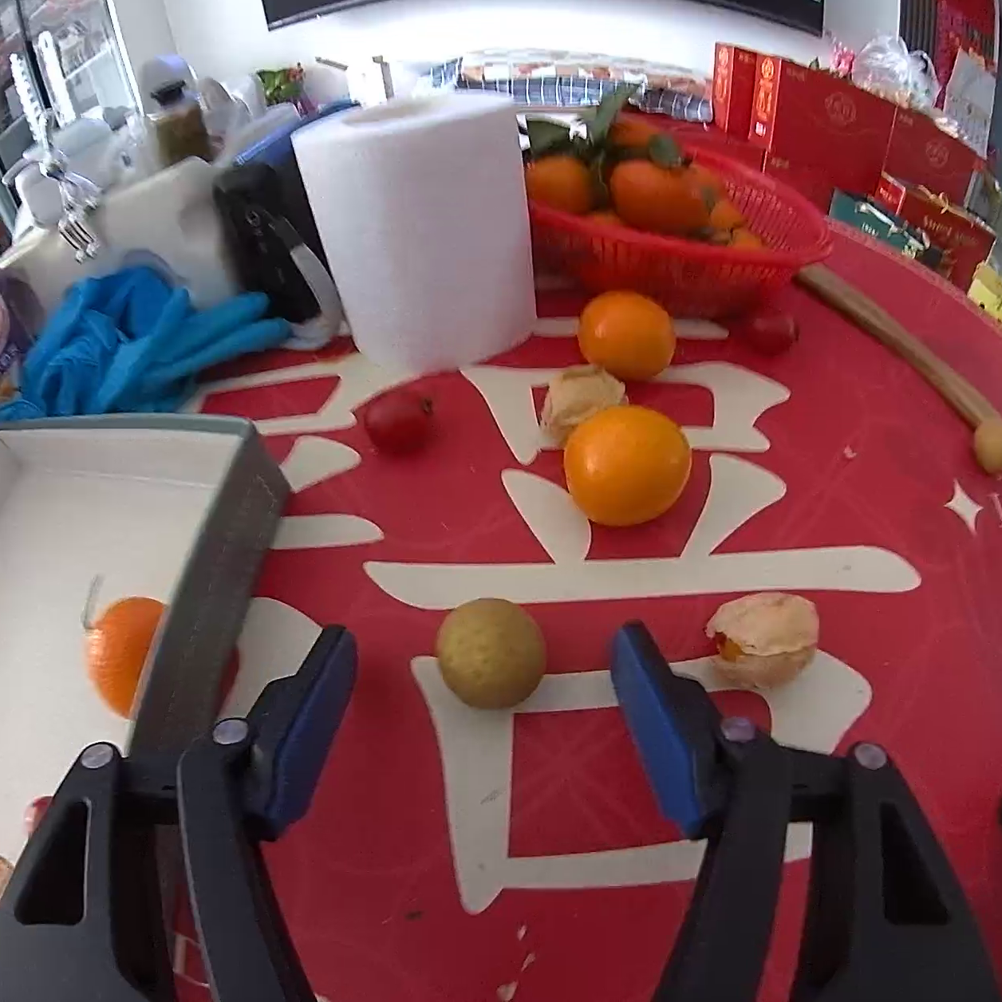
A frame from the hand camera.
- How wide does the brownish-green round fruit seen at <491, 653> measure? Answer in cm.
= 2.6
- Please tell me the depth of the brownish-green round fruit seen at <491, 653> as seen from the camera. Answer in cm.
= 10.7
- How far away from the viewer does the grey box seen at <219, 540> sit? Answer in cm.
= 12.2
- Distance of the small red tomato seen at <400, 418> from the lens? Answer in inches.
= 6.1
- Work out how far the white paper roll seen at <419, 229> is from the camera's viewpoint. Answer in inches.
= 5.5
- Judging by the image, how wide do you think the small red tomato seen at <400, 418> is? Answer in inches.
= 0.9
